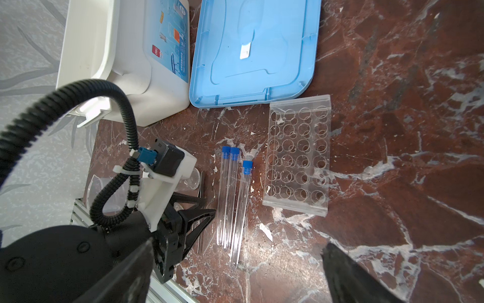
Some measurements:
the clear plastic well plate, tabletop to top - 0.032 metres
